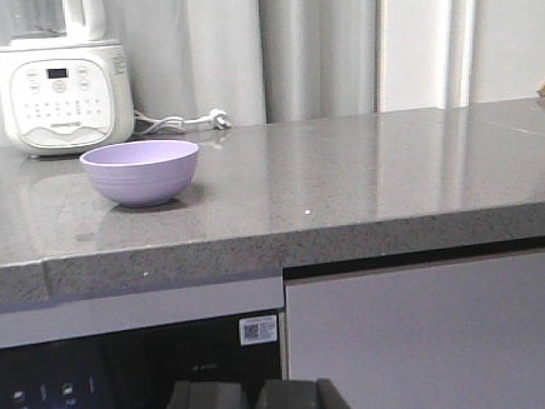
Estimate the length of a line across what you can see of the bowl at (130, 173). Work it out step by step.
Actual size ≈ 11.4 cm
Endpoints: (88, 173), (193, 173)
Size in the image = 193 − 88 = 105 px
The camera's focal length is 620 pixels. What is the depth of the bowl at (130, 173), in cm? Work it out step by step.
Distance from the camera = focal length × actual size ÷ size in the image = 620 × 11.4 ÷ 105 = 67.3 cm
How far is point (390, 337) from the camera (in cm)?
68.2
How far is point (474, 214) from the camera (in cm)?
63.9
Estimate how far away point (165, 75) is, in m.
1.154
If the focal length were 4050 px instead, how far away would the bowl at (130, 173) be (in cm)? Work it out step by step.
Distance from the camera = focal length × actual size ÷ size in the image = 4050 × 11.4 ÷ 105 = 439.7 cm
